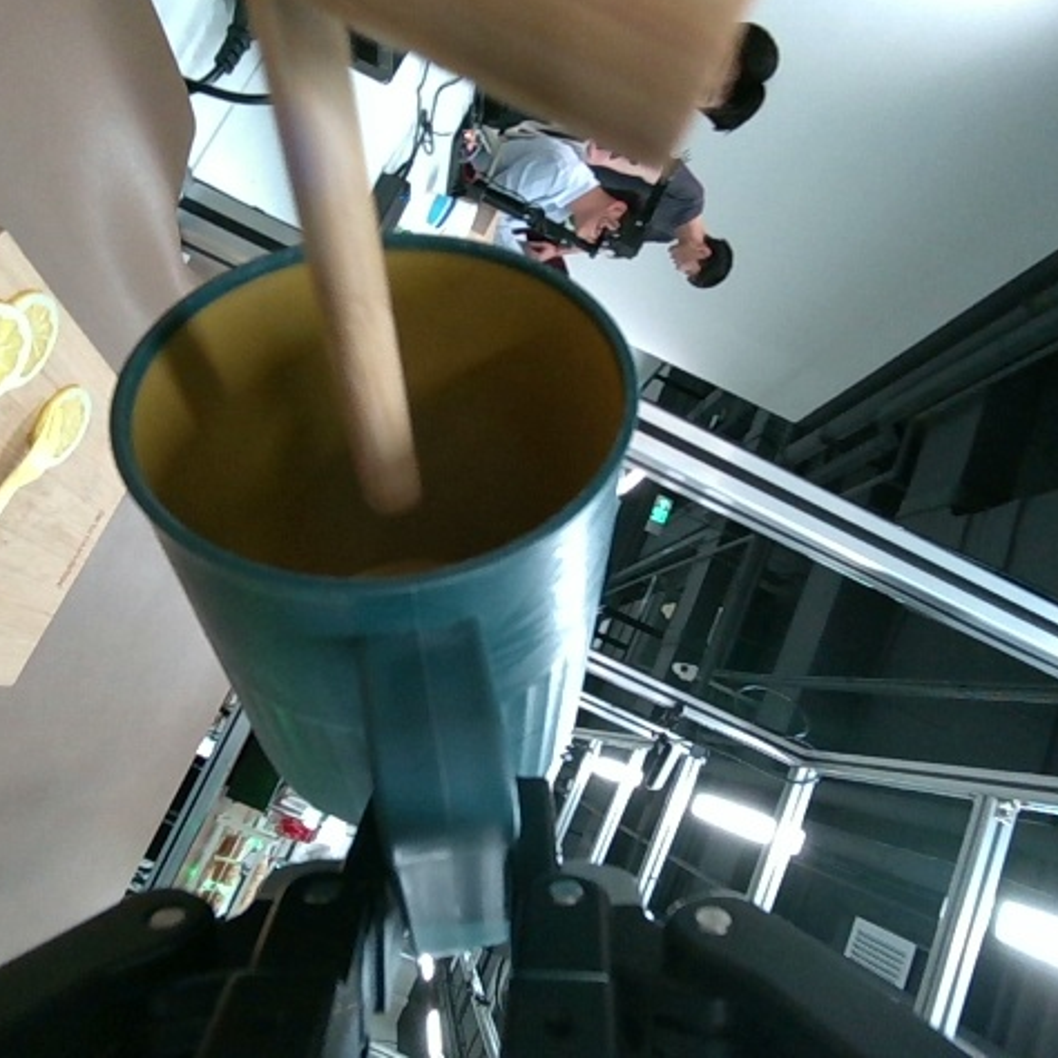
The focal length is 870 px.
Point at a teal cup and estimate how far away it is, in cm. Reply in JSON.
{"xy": [402, 655], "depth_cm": 11.3}
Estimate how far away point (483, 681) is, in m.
0.112
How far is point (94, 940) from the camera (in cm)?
10.5
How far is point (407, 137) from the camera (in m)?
1.186
